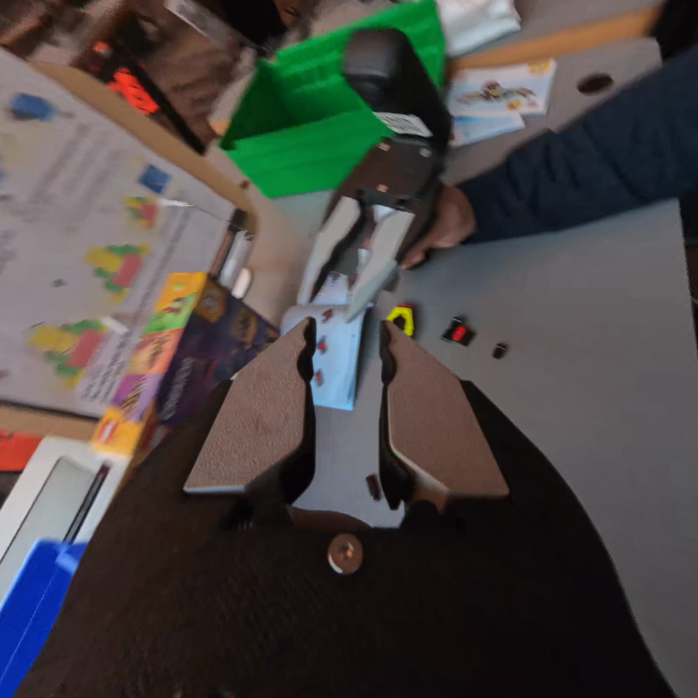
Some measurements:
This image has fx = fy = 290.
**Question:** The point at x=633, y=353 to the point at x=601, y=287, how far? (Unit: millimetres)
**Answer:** 67 millimetres

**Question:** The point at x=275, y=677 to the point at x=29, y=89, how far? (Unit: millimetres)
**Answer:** 451 millimetres

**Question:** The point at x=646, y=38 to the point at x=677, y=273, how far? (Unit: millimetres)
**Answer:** 351 millimetres

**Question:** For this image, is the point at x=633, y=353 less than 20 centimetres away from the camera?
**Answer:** no

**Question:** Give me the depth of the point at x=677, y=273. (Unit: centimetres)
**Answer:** 25.7 centimetres

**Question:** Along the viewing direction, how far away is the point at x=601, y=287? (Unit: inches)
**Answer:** 10.8 inches

